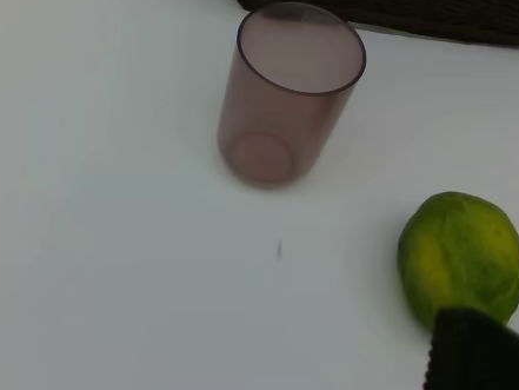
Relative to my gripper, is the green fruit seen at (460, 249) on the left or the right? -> right
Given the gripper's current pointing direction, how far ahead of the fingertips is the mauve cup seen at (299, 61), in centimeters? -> 29.2 centimeters forward.
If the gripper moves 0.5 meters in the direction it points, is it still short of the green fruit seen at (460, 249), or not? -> no
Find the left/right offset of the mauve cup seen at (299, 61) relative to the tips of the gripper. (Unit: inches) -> My estimate is 2.7 inches to the right.
